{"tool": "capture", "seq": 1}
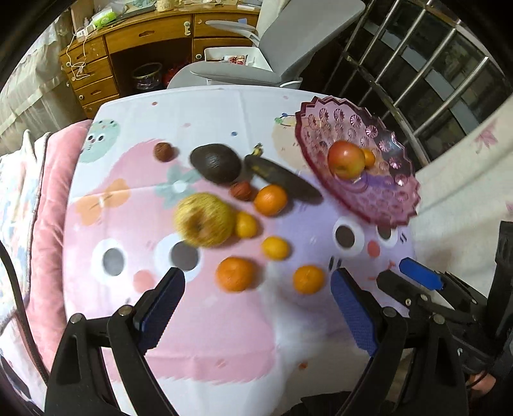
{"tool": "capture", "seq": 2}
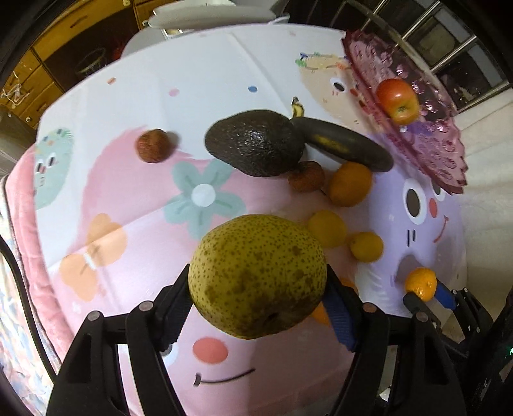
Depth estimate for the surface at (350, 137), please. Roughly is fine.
15 centimetres.
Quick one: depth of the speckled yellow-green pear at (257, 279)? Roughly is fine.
7 centimetres.
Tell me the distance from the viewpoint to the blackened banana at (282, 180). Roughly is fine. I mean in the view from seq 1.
26 centimetres.
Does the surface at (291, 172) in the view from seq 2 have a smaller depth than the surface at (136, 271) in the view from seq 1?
Yep.
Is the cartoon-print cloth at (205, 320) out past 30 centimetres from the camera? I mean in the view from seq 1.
Nope.
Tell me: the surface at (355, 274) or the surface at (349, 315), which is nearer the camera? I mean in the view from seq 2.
The surface at (349, 315).
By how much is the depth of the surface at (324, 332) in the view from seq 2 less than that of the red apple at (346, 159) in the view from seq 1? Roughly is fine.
11 centimetres.
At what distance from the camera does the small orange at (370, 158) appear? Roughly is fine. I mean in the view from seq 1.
33 centimetres.
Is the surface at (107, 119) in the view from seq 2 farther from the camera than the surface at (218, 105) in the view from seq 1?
Nope.
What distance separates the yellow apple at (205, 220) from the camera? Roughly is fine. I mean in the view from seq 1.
21 centimetres.
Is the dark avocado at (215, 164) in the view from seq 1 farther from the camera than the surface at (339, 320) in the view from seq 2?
Yep.
